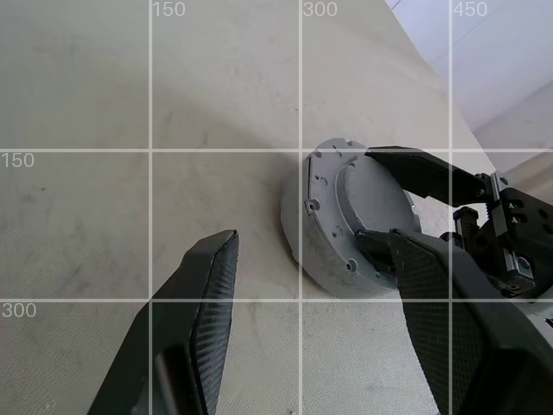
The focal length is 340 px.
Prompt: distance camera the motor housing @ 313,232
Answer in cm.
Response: Depth: 16.9cm.

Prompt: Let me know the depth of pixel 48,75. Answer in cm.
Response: About 15.0cm.

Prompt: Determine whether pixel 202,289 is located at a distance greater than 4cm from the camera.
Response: Yes.

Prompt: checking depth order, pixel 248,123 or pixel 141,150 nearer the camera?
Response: Pixel 141,150.

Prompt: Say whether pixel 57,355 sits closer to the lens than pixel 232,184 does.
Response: Yes.

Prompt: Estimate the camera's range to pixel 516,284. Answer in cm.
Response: Estimated at 16.2cm.

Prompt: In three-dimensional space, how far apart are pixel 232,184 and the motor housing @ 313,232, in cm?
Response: approx 5.3cm

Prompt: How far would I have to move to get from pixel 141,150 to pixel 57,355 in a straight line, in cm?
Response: My estimate is 9.3cm.

